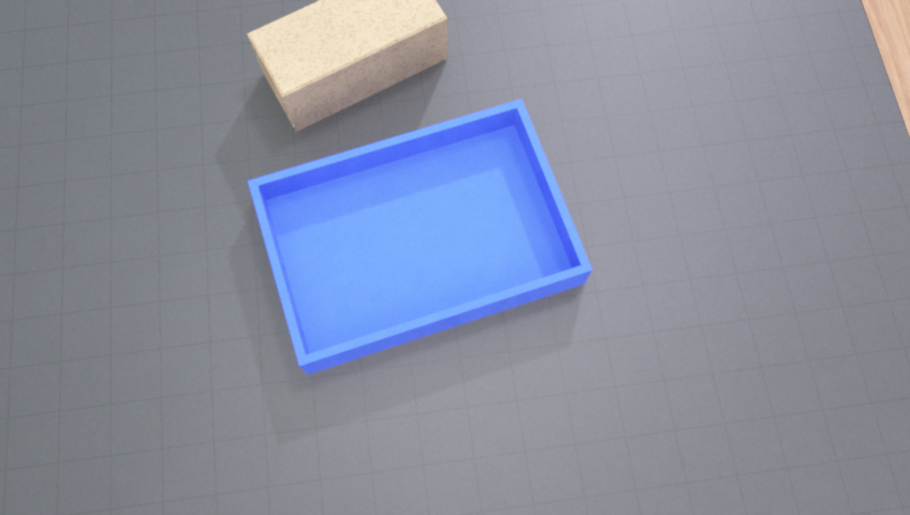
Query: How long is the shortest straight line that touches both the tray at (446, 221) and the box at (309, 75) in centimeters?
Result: 2cm
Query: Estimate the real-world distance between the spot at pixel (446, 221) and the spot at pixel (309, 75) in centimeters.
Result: 7cm
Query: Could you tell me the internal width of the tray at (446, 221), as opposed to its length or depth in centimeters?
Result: 6cm
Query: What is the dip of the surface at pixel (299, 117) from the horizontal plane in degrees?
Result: 90°
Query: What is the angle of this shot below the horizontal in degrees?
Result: 71°
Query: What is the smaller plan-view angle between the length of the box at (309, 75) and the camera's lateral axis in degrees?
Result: 29°
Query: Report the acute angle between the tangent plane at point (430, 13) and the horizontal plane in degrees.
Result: 0°
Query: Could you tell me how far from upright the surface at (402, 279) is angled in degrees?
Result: 90°
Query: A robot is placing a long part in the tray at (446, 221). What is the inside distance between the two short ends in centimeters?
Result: 10cm
